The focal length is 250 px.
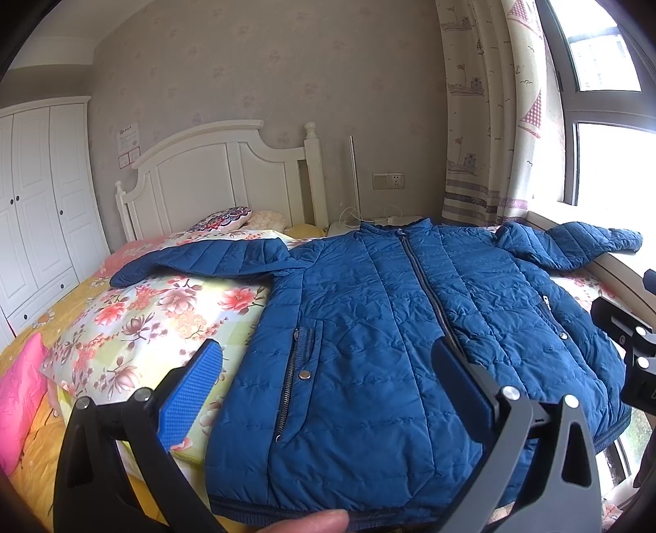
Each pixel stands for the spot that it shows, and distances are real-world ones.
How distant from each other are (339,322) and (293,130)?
1.111 metres

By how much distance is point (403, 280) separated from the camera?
38.5 centimetres

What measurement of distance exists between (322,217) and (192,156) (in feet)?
2.647

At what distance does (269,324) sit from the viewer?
0.319m

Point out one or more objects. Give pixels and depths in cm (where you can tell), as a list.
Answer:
- floral bedding (156, 320): 31.6 cm
- white wardrobe (37, 213)
- blue quilted jacket (390, 311): 30.8 cm
- white headboard (213, 172): 118.6 cm
- pink cushion (20, 393)

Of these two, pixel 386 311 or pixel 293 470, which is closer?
pixel 293 470

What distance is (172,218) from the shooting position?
4.287 ft

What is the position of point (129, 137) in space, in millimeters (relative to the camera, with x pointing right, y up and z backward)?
(-1311, 874, -1123)

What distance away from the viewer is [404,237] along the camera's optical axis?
21.21 inches

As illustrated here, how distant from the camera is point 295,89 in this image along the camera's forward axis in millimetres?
1013

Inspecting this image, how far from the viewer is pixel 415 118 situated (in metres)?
1.025

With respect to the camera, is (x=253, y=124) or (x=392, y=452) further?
(x=253, y=124)

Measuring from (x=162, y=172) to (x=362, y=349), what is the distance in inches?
60.03

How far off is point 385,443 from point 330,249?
1.347ft

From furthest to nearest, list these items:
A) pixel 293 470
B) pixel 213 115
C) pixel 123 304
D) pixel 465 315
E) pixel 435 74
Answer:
pixel 213 115 → pixel 435 74 → pixel 123 304 → pixel 465 315 → pixel 293 470

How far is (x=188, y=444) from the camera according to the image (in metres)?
0.172

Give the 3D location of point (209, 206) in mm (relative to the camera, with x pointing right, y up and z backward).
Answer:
(-647, 345, -1265)

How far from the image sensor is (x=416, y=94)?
38.02 inches
